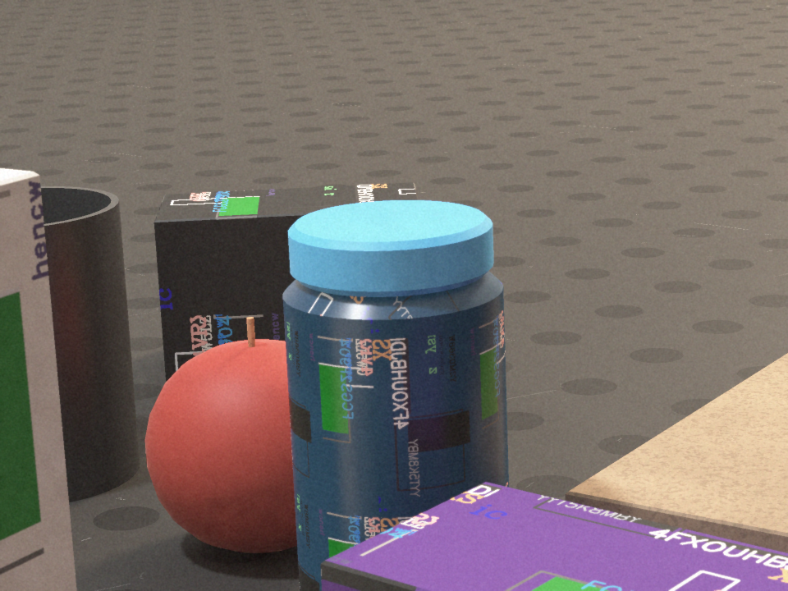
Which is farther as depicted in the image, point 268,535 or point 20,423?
point 268,535

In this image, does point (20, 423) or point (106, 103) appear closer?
point (20, 423)

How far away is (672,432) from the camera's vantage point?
61.5 centimetres

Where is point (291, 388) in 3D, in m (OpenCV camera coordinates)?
(-0.028, 0.026, 0.533)

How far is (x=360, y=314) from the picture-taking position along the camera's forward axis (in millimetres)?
508

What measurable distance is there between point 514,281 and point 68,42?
123.1 cm

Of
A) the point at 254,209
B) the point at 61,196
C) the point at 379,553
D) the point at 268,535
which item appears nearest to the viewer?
the point at 379,553

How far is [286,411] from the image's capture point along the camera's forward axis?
0.64 m

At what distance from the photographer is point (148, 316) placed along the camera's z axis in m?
0.99

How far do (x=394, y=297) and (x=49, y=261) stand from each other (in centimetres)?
23.3

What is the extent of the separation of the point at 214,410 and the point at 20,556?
243 mm

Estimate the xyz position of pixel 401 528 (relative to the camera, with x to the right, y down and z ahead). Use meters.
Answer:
(0.002, 0.057, 0.475)

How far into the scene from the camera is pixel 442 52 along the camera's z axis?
1.94m

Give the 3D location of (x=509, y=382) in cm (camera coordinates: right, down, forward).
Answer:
(5.1, 3.8, 85.4)

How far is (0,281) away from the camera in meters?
0.38

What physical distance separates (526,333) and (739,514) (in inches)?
15.27

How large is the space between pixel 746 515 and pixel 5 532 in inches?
9.20

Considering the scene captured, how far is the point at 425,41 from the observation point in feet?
6.64

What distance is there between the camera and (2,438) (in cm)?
39.0

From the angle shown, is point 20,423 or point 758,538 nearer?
point 20,423

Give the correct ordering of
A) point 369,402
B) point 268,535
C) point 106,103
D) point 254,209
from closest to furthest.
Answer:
point 369,402 < point 268,535 < point 254,209 < point 106,103

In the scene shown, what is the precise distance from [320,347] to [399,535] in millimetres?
67

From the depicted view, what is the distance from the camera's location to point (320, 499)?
529 millimetres
